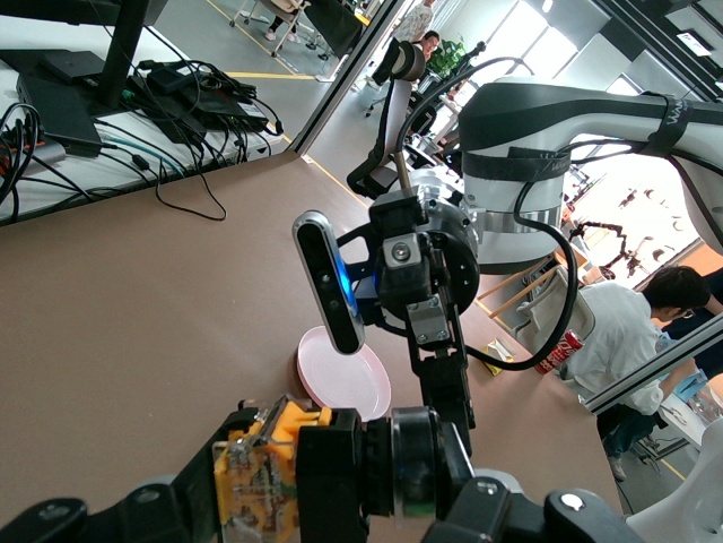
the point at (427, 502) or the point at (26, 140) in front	point at (427, 502)
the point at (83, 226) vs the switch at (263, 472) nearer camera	switch at (263, 472)
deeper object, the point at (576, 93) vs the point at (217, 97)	point at (217, 97)
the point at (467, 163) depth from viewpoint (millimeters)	405
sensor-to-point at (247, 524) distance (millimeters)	126
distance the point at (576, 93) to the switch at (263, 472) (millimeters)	377
